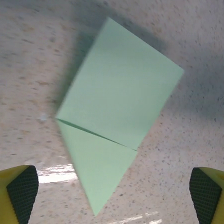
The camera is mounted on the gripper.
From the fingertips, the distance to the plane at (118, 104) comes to 9.4 cm.
